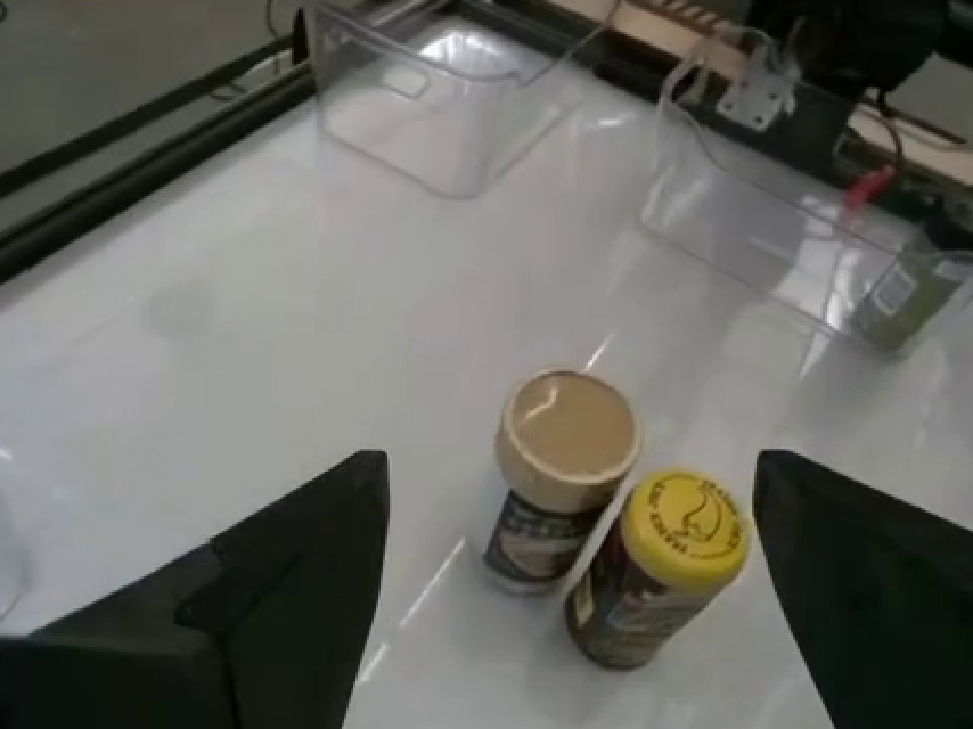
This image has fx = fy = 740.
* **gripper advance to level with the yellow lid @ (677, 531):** 0.141 m
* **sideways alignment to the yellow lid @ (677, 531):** right 0.053 m
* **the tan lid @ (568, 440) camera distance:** 0.295 m
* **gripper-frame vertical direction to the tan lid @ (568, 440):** down
